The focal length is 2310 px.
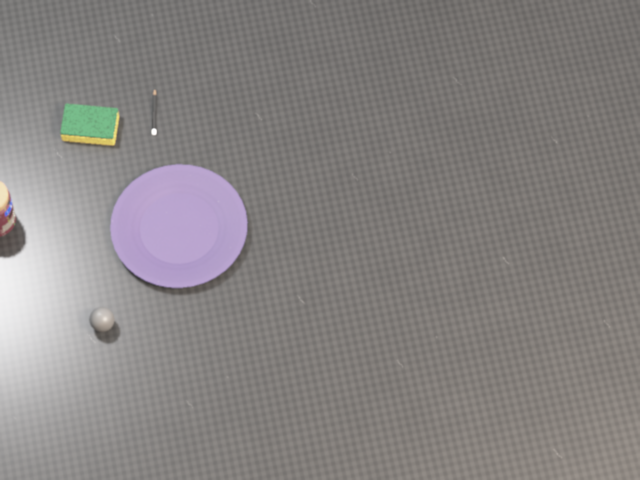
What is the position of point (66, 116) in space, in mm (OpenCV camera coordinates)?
(-451, -220, 4098)

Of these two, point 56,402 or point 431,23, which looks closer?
point 56,402

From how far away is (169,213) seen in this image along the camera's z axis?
404.3 cm

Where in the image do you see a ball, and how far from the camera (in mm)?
(101, 319), 3915 mm

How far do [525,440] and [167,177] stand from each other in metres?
0.784

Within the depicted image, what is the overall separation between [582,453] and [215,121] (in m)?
0.888

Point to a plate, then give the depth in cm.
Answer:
(178,226), 403.3 cm

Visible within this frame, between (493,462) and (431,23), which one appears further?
(431,23)

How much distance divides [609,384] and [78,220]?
965 millimetres

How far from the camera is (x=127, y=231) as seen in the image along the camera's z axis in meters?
4.020

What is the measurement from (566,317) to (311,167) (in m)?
0.526

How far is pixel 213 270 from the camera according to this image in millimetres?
3986

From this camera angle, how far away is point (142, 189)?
405.4 centimetres

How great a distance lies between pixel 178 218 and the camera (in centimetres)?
403.9

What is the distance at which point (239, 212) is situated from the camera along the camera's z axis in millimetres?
4033

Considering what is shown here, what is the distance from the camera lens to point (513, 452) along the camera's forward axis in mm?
3860

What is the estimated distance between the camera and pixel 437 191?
4.069 m

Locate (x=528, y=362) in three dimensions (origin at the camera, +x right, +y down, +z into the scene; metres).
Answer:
(0.355, 0.209, 3.930)
